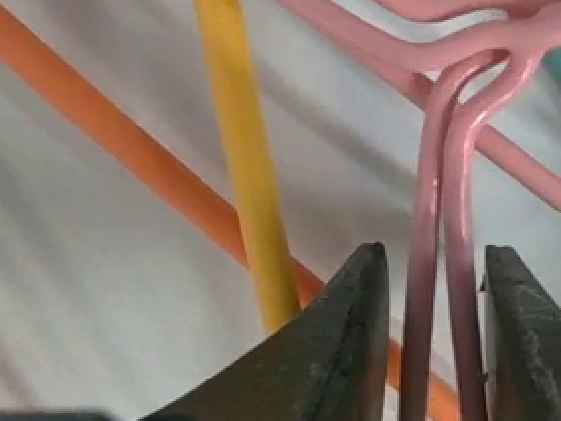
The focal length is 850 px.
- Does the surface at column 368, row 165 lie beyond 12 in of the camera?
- No
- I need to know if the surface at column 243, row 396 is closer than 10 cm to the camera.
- Yes
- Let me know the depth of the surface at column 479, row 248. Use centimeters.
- The camera is 16.2 cm from the surface at column 479, row 248.
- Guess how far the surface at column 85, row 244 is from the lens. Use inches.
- 6.8 in.
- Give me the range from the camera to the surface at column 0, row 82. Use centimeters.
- About 16.6 cm.
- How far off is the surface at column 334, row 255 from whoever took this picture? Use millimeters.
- Maybe 165 mm.
